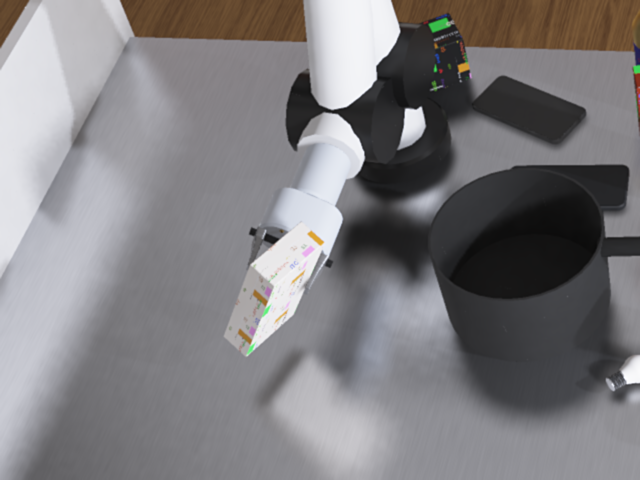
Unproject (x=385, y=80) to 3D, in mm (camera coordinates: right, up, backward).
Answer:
(79, 193, -1845)

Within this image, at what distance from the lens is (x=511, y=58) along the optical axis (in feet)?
6.852

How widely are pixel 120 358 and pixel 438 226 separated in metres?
0.433

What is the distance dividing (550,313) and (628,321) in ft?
0.397

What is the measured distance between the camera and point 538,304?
1.666 meters

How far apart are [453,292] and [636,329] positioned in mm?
219

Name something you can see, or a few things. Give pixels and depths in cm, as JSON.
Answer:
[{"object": "pot", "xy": [523, 258], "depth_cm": 184.3}, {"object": "box", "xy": [273, 288], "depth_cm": 164.3}]

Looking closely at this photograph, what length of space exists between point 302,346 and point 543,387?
300mm

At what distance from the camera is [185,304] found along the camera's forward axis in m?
1.924

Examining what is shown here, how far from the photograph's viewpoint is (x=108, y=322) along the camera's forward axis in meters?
1.934

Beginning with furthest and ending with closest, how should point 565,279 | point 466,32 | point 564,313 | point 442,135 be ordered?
1. point 466,32
2. point 442,135
3. point 565,279
4. point 564,313

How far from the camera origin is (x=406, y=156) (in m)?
1.959

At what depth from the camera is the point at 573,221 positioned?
1812mm

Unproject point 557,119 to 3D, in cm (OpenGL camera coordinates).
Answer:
(30.8, 15.6, -197.9)

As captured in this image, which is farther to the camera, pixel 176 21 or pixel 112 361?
pixel 176 21

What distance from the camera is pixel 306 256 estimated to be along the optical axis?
5.470 ft

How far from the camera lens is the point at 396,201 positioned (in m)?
1.959

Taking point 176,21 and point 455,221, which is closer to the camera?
point 455,221
